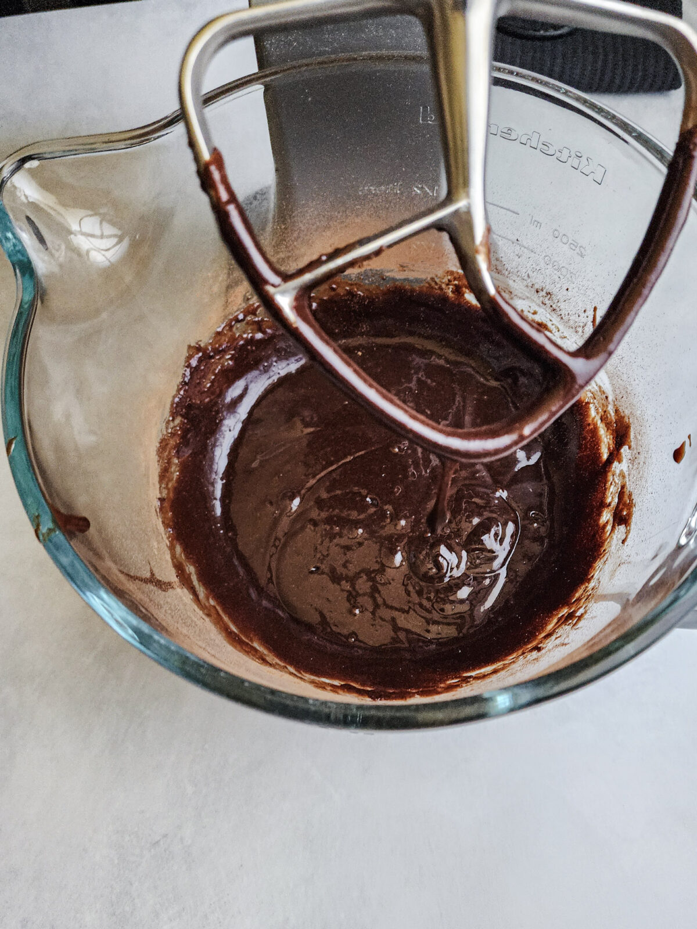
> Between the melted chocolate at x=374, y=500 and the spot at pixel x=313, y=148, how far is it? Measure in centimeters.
Approx. 13 centimetres.
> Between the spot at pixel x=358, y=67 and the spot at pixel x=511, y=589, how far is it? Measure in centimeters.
Approx. 20 centimetres.
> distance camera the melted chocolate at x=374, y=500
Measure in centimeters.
Approx. 39 centimetres.
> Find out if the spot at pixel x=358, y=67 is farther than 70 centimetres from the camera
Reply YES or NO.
NO.
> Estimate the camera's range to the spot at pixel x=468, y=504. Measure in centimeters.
Approx. 38 centimetres.
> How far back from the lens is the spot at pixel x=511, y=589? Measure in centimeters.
Approx. 38 centimetres.
